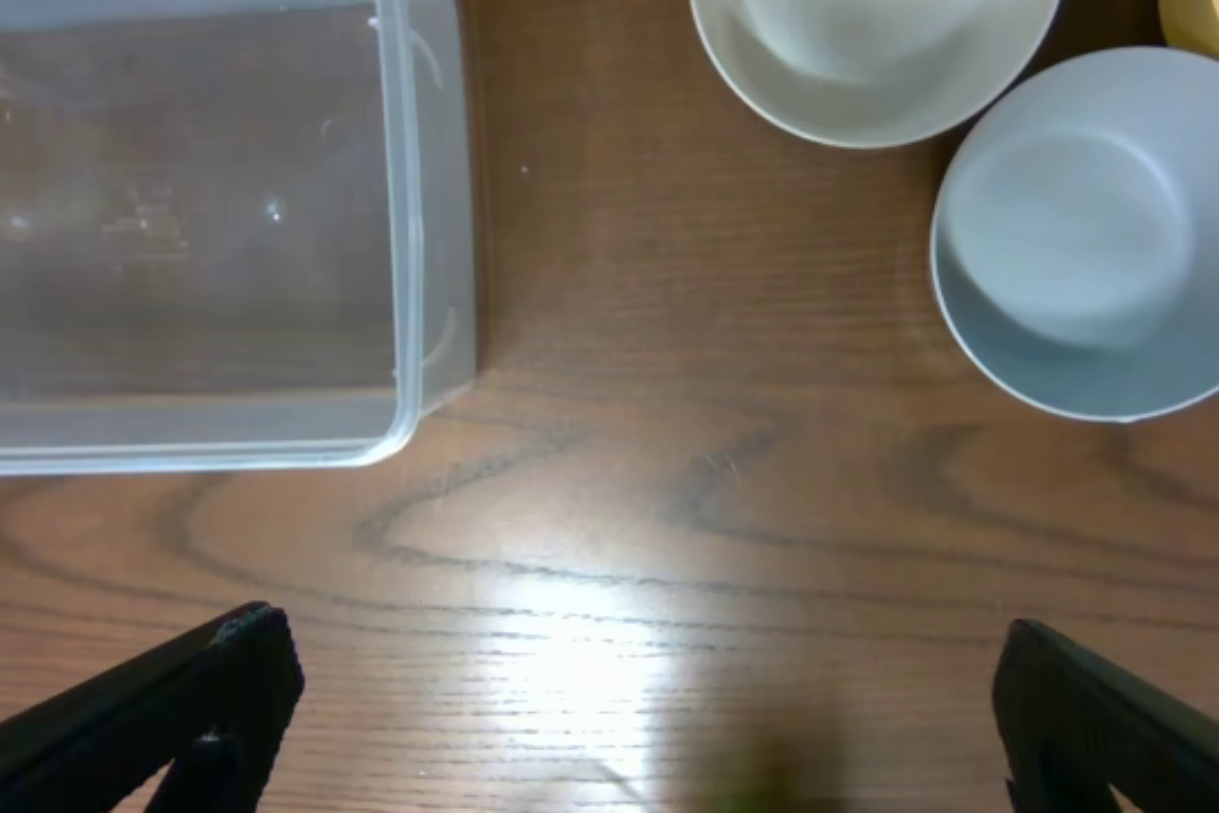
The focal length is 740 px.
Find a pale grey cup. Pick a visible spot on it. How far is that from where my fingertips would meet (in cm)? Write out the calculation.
Where the fingertips would meet: at (633, 672), depth ≈ 9.5 cm
Pale grey cup: at (1129, 215), depth ≈ 27.6 cm
Ahead = object depth - fingertip depth = 27.6 - 9.5 = 18.1 cm
Right of the fingertips ≈ 18.8 cm
Down from the fingertips ≈ -10.6 cm
Distance = √(ahead² + right² + down²) = √(18.1² + 18.8² + (-10.6)²) = 28.2 cm
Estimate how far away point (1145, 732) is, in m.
0.065
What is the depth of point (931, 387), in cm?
29.3
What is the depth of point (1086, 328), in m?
0.283
